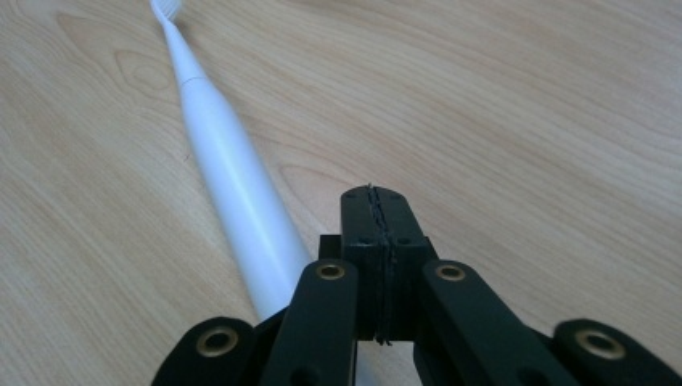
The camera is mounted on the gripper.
- Is point [147, 87] set back farther from the camera than the toothbrush handle at [242, 200]? Format: JSON
- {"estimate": true}
- Measure how far point [195, 208] and the toothbrush handle at [242, 200] are from each other. [mm] Format: JSON
- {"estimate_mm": 28}
- How far does the camera sit from point [518, 131] in mm? Format: JSON
- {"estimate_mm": 170}
- Can you measure point [538, 227] to point [147, 87] in mm? Format: JSON
- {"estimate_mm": 203}
- Which is farther away in this picture, point [538, 227] or point [655, 94]? Format: JSON
- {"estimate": "point [655, 94]"}
- Find the depth of point [195, 208]. [mm] Format: JSON
- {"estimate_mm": 151}
- Is point [357, 114] less than 400 mm from the camera? Format: JSON
- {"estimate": true}
- At what distance from the camera does point [269, 76] appear in mm? Format: JSON
- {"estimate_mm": 188}
